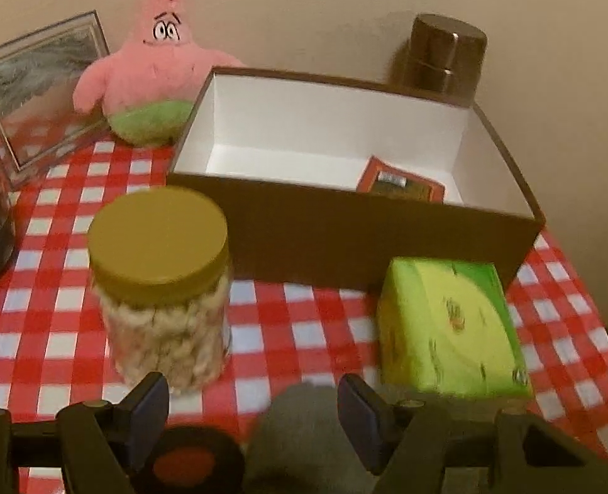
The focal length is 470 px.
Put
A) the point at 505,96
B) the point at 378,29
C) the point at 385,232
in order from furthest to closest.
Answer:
the point at 505,96 > the point at 378,29 > the point at 385,232

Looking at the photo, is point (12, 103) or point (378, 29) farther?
point (378, 29)

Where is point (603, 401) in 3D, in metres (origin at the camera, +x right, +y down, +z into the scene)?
(0.311, 0.150, 0.390)

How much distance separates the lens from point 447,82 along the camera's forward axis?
1.988ft

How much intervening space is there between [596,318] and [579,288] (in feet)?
0.161

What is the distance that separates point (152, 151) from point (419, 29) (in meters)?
0.403

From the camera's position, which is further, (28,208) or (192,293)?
(28,208)

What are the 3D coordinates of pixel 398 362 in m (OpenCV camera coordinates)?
(0.073, 0.087, 0.344)

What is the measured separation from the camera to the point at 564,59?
726mm

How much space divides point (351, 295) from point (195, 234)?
0.207m

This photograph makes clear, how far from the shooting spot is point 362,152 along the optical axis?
628mm

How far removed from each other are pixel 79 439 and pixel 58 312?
366mm

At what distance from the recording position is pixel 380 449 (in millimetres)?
96

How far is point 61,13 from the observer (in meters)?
0.556

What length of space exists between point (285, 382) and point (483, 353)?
0.529 ft

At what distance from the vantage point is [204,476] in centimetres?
26.2

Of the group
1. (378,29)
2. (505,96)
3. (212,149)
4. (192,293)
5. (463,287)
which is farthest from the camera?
(505,96)

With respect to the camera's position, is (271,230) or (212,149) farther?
(212,149)

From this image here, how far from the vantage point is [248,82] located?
1.830 feet

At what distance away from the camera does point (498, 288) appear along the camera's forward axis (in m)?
0.374

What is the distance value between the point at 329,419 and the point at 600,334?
36.3 centimetres

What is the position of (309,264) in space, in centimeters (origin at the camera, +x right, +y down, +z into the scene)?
(0.5, 1.6, 43.4)

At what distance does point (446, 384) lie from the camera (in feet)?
0.978
